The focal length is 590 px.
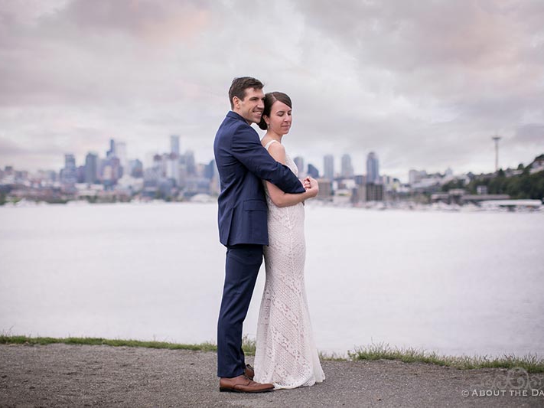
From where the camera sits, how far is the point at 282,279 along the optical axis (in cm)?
548

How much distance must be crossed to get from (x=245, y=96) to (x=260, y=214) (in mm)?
1056

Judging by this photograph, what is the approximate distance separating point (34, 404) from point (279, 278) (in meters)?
2.32

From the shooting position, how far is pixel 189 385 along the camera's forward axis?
5.50m

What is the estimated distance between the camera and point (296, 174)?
223 inches

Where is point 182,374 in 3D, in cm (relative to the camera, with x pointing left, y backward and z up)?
(90, -595, -171)

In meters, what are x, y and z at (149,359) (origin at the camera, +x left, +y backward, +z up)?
(1.40, -6.78, -1.78)

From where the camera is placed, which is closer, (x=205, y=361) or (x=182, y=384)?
(x=182, y=384)

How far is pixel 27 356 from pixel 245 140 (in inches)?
149

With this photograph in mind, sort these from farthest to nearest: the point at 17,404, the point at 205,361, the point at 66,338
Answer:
1. the point at 66,338
2. the point at 205,361
3. the point at 17,404

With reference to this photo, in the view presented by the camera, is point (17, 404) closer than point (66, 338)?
Yes

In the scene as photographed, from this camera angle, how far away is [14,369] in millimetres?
6026

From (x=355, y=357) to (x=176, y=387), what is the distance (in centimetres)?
244

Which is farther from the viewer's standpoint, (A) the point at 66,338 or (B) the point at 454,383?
(A) the point at 66,338

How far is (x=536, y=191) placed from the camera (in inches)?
2645

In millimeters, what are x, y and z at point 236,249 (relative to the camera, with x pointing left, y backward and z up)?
(315, -5304, -410)

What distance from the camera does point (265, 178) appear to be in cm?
514

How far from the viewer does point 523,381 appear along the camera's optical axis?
18.6 feet

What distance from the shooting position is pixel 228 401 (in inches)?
194

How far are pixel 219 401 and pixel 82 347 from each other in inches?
126

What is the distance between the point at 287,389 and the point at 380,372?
1.21 m

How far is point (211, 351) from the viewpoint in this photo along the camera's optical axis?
24.0 feet

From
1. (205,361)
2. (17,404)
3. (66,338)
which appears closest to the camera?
(17,404)
